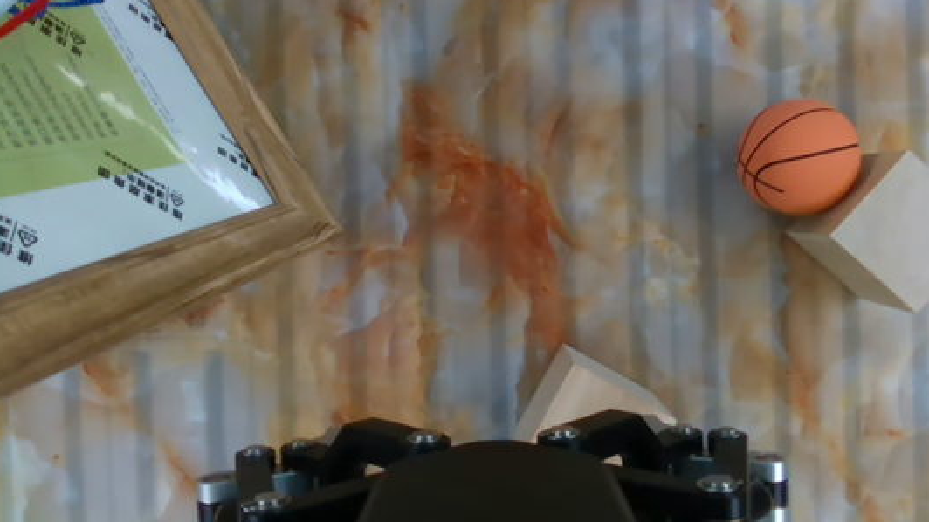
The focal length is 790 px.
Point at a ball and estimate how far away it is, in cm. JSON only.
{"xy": [800, 145], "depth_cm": 39.4}
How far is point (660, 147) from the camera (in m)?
0.450
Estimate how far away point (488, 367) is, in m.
0.452
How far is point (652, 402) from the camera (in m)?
0.412
